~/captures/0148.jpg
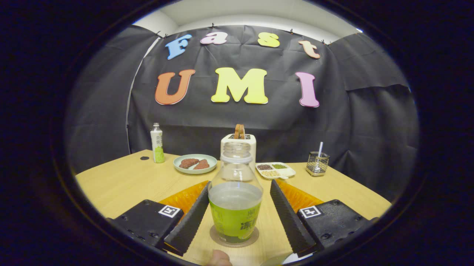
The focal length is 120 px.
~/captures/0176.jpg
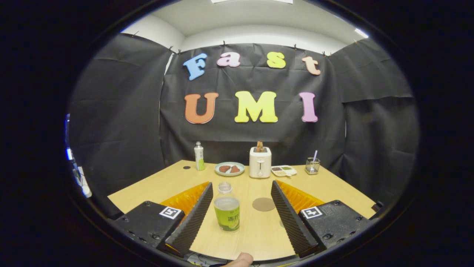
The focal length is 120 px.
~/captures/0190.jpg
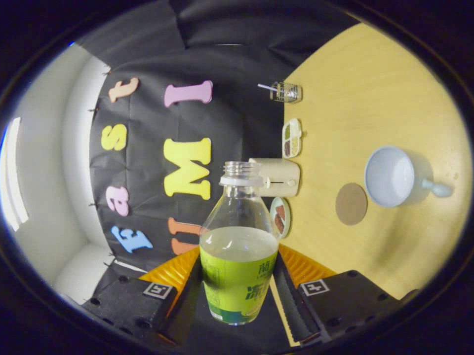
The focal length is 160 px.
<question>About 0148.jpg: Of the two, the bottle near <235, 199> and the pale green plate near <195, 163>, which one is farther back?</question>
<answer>the pale green plate</answer>
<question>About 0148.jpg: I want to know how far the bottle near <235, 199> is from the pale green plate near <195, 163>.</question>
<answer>approx. 483 millimeters</answer>
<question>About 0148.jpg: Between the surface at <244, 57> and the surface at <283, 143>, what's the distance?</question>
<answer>approx. 732 millimeters</answer>
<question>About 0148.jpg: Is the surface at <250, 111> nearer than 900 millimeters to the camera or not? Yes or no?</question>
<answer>yes</answer>
